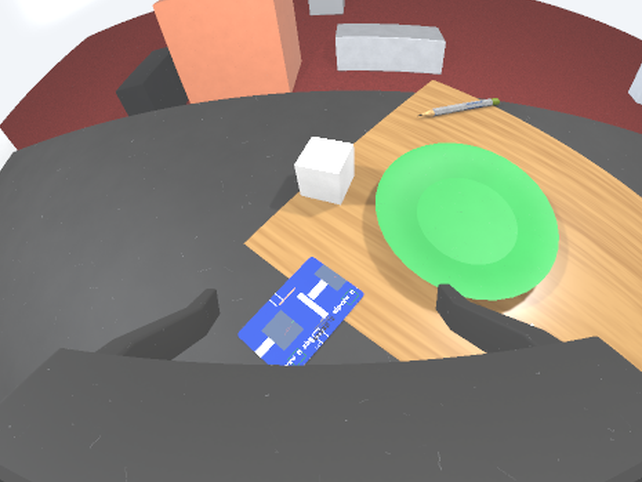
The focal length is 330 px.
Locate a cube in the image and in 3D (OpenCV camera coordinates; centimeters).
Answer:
(325,170), at (0.3, -5.7, 26.4)

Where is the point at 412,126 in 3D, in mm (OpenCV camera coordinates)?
(100, -129, 346)

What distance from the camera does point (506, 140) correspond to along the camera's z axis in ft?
1.073

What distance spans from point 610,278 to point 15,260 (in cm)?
68.1

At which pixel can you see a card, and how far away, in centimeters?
(300, 315), 23.9 centimeters

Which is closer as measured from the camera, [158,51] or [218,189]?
[218,189]

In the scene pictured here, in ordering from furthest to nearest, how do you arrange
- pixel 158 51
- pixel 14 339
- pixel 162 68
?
pixel 158 51 > pixel 162 68 > pixel 14 339

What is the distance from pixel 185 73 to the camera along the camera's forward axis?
1.551 meters

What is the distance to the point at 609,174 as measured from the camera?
29.1cm

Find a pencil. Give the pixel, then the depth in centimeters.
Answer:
(461, 107), 35.2 centimeters

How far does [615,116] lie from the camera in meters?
1.507

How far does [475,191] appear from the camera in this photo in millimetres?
284

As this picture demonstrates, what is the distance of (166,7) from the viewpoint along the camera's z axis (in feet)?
3.969

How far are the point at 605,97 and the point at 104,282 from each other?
9.440 feet

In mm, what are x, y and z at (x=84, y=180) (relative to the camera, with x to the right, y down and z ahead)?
(-320, -87, 367)

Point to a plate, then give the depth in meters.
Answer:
[467, 220], 0.267 meters

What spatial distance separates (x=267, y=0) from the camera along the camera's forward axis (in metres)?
1.213

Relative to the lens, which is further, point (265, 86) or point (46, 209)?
point (265, 86)

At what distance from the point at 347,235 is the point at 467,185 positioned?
0.412ft

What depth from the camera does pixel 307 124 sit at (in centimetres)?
36.2

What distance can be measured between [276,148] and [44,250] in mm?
312
